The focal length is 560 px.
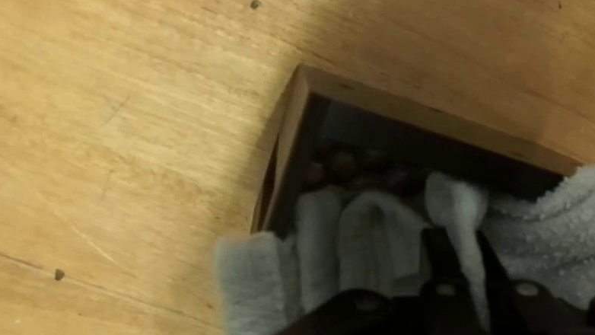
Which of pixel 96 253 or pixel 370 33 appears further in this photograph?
pixel 96 253

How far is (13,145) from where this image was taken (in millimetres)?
282

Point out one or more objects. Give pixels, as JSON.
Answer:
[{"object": "black rectangular open-topped box", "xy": [434, 120]}]

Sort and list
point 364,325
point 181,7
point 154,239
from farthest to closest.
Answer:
1. point 154,239
2. point 181,7
3. point 364,325

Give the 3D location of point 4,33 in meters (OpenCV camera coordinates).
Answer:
(-0.131, -0.060, 0.269)

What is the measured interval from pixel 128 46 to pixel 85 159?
0.194 feet

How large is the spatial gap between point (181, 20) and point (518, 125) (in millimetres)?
175

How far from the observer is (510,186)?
161mm

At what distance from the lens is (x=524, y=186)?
0.160 m

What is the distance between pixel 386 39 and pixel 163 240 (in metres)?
0.152

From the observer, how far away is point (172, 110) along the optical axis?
279 mm

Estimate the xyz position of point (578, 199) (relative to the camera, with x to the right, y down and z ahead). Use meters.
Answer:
(0.082, 0.009, 0.155)

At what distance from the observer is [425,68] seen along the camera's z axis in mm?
276

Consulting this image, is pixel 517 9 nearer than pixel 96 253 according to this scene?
Yes

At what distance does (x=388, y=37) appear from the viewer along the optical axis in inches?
10.70

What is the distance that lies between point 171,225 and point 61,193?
0.055 meters

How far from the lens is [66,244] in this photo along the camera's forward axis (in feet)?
0.965

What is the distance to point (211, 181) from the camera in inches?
11.33
